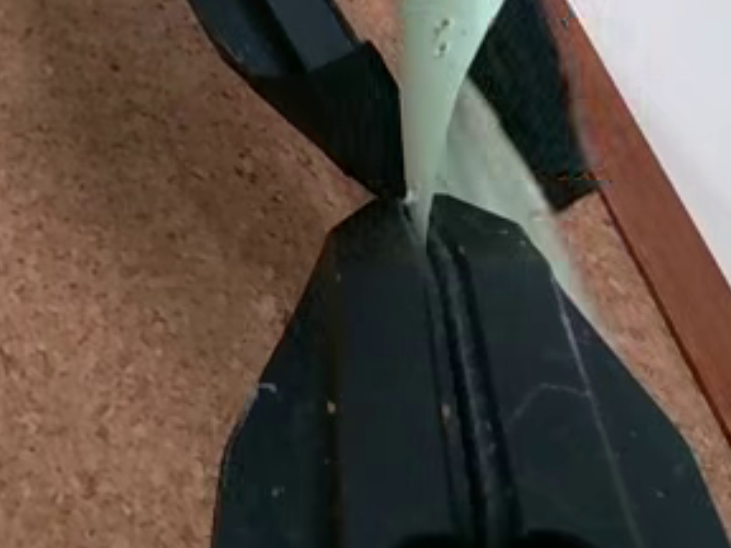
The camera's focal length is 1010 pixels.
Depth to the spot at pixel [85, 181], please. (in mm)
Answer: 181
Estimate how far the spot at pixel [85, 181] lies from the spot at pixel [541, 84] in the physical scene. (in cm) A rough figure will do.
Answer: 10
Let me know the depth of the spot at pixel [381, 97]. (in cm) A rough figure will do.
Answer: 12
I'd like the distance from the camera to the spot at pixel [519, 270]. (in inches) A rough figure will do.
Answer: 3
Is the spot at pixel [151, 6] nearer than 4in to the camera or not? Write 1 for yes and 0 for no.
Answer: 0
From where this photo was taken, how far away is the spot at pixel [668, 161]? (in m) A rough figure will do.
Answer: 0.23
